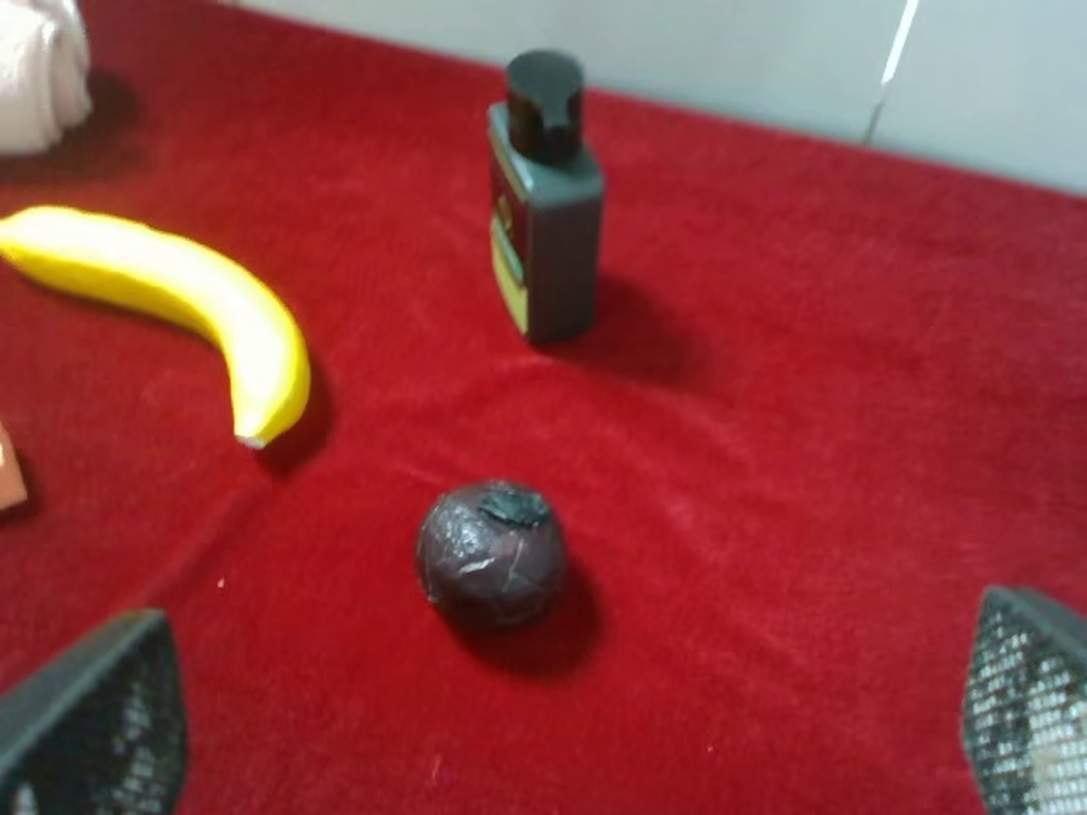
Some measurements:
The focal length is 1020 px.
Turn the picture a full 360 degrees. Is the banana now to the right or left of the dark ball?
left
To correct an aim that landed on the dark ball when the banana was the target, which way in the image should it move, right or left?
left
